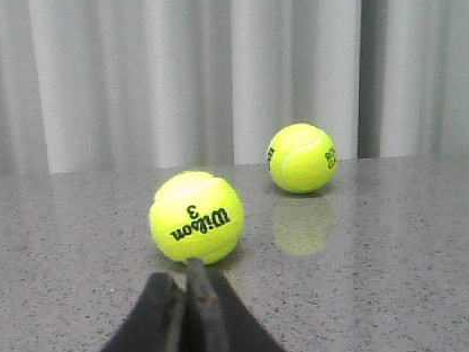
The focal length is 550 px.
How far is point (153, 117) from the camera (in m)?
0.659
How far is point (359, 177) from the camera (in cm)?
59.0
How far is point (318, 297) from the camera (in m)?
0.347
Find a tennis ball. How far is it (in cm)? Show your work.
Pixel: (196, 211)
Edges: (149, 217), (243, 217)
Apparent size = 243 - 149 = 94 px
True size ~ 6.7 cm
Depth = focal length * true size / apparent size = 550 * 6.7 / 94 = 39.2 cm
